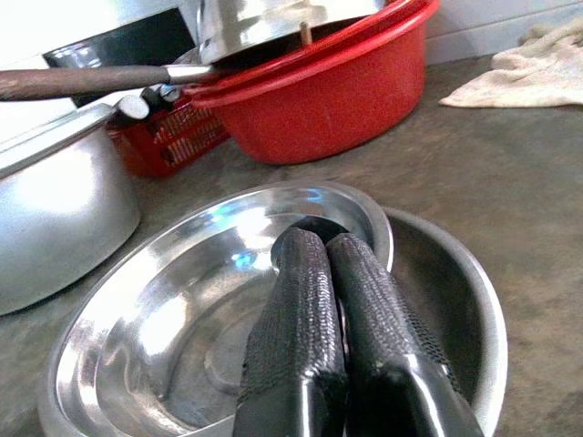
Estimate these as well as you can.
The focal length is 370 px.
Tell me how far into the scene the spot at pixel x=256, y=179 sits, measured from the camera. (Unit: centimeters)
Roughly 37.5 cm.
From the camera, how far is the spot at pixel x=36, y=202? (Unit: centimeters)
Roughly 28.2 cm.
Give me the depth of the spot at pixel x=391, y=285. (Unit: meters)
Roughly 0.071 m.
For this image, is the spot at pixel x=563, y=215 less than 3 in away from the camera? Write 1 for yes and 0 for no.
0
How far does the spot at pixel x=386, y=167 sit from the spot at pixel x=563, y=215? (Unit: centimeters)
Roughly 13.2 cm.
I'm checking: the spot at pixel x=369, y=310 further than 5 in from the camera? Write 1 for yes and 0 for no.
0
